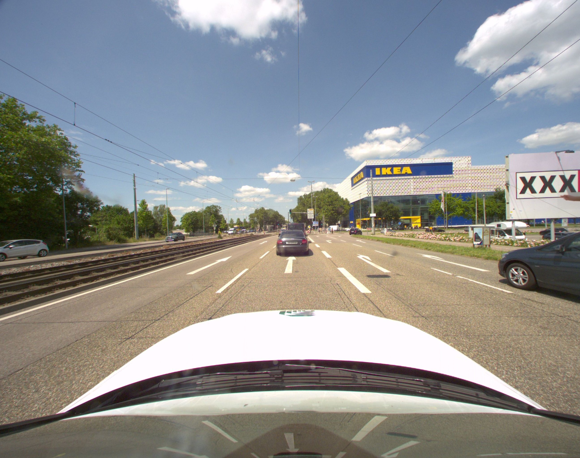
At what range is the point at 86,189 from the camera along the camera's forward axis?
1125 inches

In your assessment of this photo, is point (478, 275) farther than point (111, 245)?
No

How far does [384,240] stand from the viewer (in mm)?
21544

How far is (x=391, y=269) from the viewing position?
7.69 m

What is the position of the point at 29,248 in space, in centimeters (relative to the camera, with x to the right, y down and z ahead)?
(-1949, 151, 1597)

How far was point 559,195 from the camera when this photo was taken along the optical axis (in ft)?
46.0

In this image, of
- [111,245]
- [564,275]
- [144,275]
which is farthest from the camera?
[111,245]

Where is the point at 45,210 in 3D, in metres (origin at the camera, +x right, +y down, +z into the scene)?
(-26.34, -1.80, 22.99)

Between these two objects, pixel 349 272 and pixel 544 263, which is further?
pixel 349 272

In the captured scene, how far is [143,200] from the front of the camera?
43.6 meters

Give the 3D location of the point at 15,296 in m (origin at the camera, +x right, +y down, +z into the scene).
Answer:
(-6.86, 1.67, 5.35)

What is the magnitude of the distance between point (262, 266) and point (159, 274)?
360cm

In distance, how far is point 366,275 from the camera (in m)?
6.81

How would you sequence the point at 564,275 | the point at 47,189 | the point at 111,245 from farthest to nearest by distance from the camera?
the point at 111,245
the point at 47,189
the point at 564,275

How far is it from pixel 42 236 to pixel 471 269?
3639 cm

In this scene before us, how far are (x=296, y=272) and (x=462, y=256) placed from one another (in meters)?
8.60

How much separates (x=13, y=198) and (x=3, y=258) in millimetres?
6840

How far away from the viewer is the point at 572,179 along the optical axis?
45.5 feet

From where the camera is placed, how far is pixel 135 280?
6.69 meters

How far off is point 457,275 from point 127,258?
1795cm

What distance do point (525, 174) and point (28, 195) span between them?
39989 millimetres

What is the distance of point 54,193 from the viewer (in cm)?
2201

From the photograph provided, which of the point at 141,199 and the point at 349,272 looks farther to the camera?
the point at 141,199
